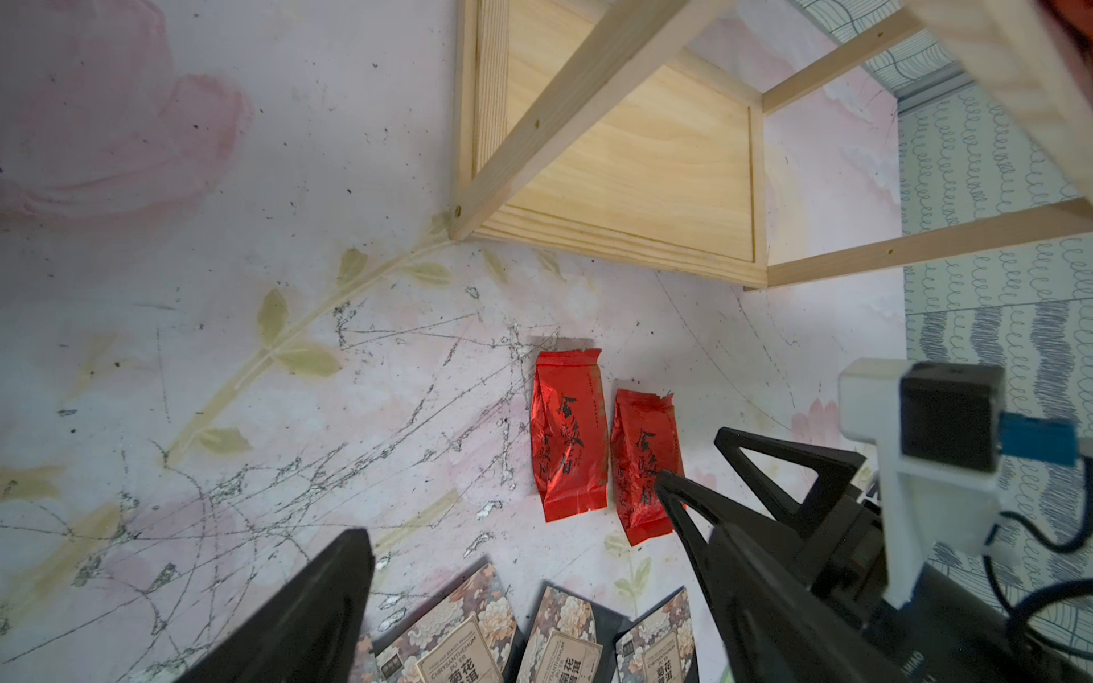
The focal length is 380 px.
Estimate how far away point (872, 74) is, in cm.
57.8
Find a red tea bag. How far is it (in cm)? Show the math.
Location: (567, 396)
Endpoints: (530, 437), (607, 432)
Apparent size = sqrt((607 - 530)^2 + (437 - 432)^2) = 77 px
True size ≈ 5.3 cm
Distance = focal length * true size / apparent size = 380 * 5.3 / 77 = 26.2 cm
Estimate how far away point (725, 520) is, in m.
0.19
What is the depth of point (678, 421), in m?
0.33
